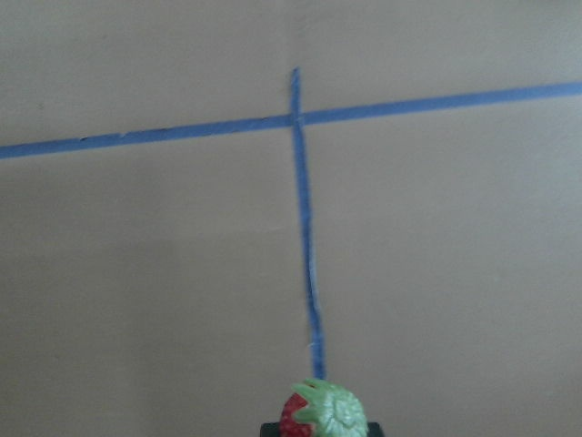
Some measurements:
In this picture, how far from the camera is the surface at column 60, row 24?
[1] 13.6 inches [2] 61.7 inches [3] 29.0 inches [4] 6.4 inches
1
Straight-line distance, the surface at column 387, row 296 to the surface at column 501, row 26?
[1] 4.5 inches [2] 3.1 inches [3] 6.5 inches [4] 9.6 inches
4
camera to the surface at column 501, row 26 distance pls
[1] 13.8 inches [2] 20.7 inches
1
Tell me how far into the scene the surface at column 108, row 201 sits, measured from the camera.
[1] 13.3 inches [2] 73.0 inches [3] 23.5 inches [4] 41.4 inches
1
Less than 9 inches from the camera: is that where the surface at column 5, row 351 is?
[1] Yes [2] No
2
